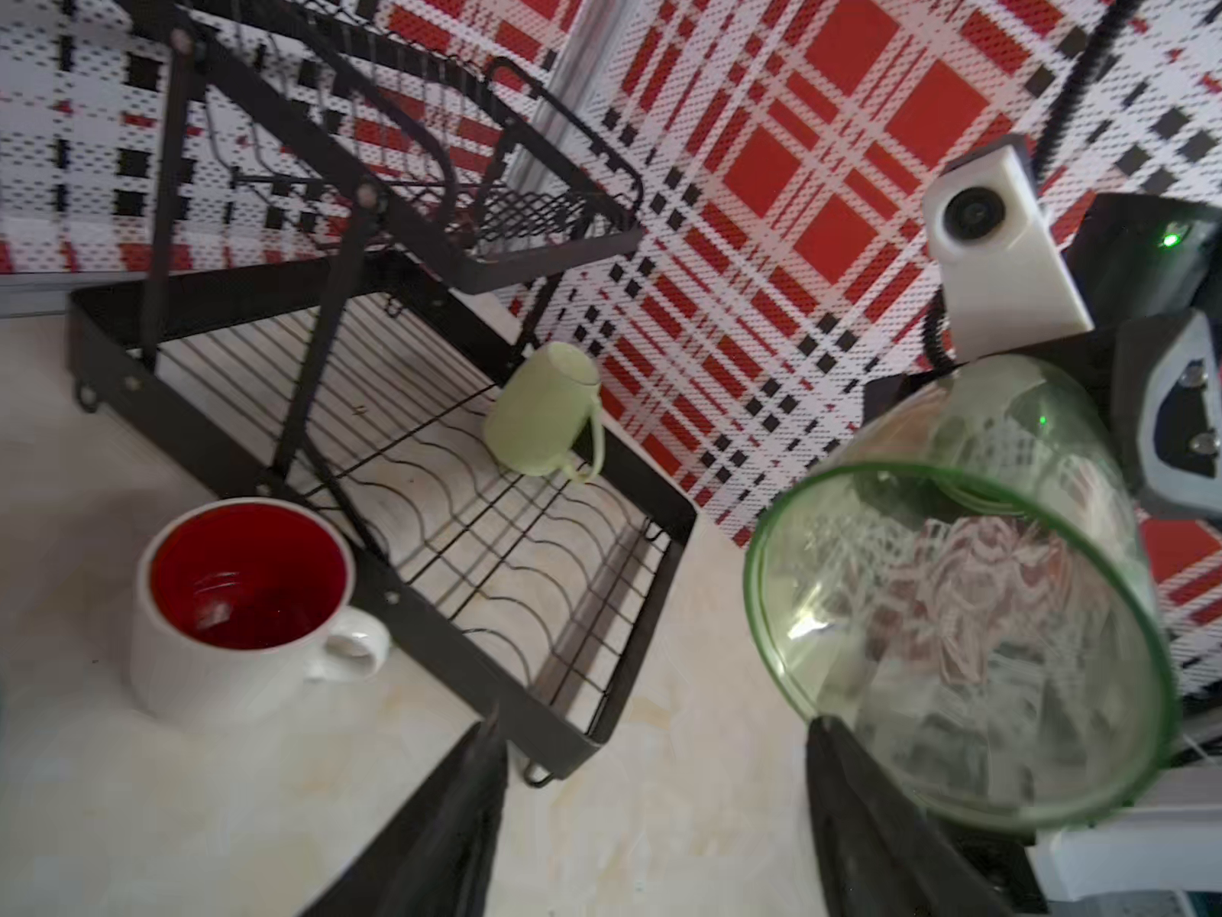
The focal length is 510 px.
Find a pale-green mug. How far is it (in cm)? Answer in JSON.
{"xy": [546, 406], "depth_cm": 46.2}
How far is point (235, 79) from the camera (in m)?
0.22
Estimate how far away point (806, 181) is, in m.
0.59
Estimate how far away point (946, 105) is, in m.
0.52
